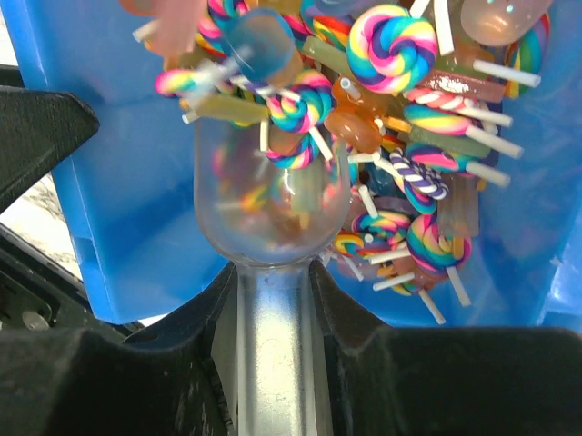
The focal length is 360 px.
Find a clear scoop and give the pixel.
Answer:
(264, 200)

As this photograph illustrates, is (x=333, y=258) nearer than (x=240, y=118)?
No

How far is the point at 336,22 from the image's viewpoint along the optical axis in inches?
4.12

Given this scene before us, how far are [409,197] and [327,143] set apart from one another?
0.042 m

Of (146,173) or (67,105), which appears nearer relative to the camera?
(67,105)

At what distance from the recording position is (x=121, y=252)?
4.88 inches

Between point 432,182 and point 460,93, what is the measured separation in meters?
0.033

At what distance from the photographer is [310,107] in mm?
110

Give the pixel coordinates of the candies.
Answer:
[400, 54]

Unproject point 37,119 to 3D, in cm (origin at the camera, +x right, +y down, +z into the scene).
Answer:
(-6.8, -2.7, 9.3)

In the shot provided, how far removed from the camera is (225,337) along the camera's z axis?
0.087m

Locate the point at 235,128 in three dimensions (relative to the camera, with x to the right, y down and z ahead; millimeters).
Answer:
(-20, -32, 125)

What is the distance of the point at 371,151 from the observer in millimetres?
118

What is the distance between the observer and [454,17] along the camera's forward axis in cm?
10.0

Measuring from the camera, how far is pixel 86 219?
11.0 cm

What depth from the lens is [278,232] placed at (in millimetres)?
119

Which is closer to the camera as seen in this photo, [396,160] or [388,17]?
[388,17]

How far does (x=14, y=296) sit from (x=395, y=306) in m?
0.349

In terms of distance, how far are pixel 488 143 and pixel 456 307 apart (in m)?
0.082
